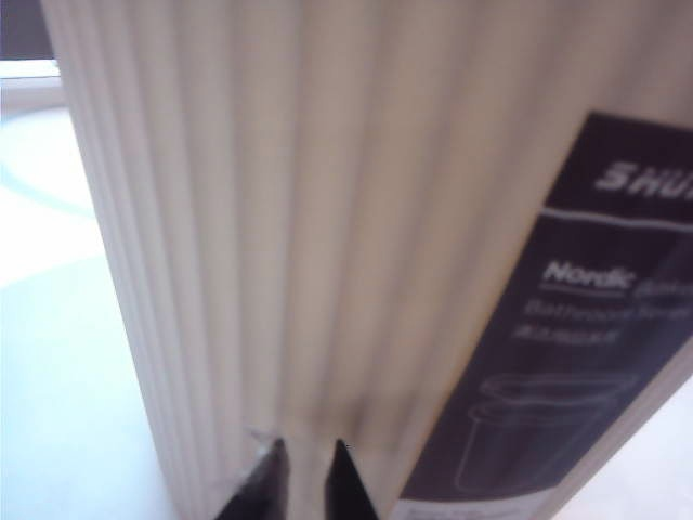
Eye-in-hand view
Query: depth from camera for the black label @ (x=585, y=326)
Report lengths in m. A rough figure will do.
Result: Around 0.08 m.
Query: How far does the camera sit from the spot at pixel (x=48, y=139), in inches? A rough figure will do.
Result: Looks like 17 in.
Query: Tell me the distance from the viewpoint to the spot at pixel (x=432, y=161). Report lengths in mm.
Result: 66 mm, roughly.
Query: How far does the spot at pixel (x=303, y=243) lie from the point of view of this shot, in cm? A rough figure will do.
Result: I'd say 8 cm.
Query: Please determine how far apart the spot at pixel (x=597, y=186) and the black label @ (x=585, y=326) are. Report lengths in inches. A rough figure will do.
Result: Around 1 in, point to point.
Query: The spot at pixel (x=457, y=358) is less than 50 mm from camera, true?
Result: No.
